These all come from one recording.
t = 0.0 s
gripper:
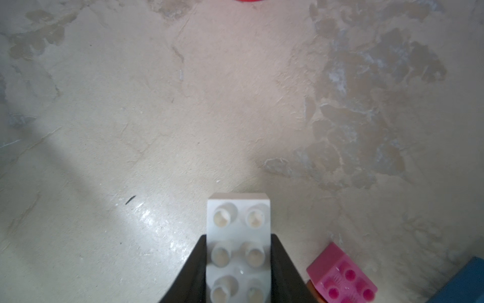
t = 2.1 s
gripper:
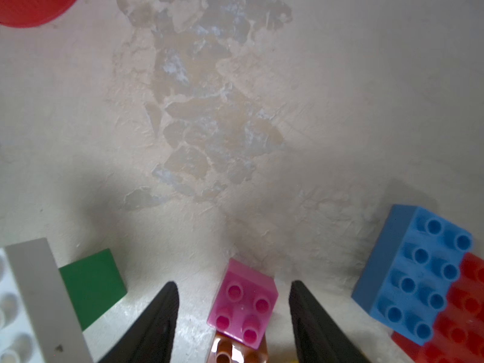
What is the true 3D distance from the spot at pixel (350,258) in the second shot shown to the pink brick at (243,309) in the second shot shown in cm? 7.5 cm.
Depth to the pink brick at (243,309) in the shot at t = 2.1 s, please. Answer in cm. 11.6 cm.
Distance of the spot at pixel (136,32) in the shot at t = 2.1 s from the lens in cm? 14.6 cm.
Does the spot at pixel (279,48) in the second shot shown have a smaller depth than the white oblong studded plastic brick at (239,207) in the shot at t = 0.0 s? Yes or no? No.
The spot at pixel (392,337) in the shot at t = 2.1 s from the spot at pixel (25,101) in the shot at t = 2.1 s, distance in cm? 29.5 cm.
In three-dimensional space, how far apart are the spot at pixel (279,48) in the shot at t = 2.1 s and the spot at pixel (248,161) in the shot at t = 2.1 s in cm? 7.8 cm.
